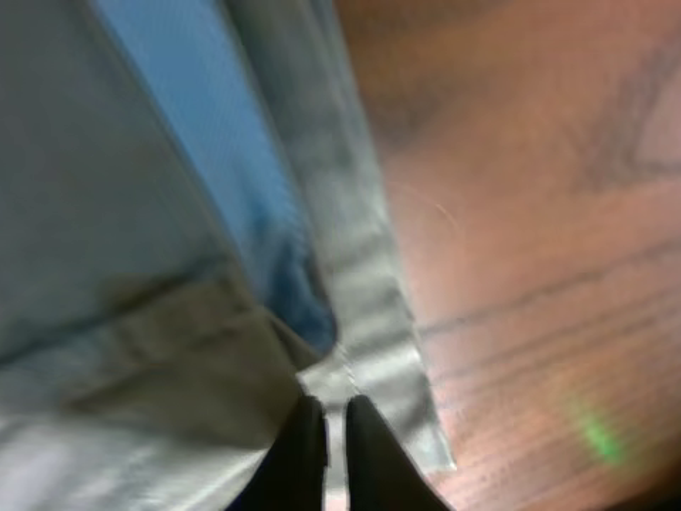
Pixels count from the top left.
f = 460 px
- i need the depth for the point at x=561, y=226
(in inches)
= 4.9
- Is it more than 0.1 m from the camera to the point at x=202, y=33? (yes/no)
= no
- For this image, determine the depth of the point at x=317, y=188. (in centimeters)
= 9.9
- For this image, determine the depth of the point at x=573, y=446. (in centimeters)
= 17.1
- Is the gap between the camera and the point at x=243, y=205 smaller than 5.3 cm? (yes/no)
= no
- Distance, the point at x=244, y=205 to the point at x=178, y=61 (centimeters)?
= 2.9
